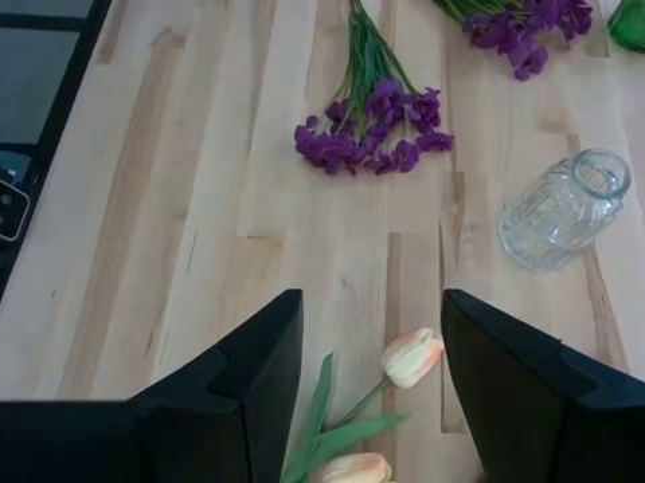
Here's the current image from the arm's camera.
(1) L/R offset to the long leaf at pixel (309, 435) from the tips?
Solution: Left: 1.3 inches
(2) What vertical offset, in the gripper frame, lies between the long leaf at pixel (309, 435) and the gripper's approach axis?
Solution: Down: 7.1 inches
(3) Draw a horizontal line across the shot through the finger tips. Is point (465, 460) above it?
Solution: No
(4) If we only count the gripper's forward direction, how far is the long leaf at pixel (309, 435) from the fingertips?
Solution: About 5.5 inches
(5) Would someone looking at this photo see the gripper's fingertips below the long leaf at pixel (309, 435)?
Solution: No
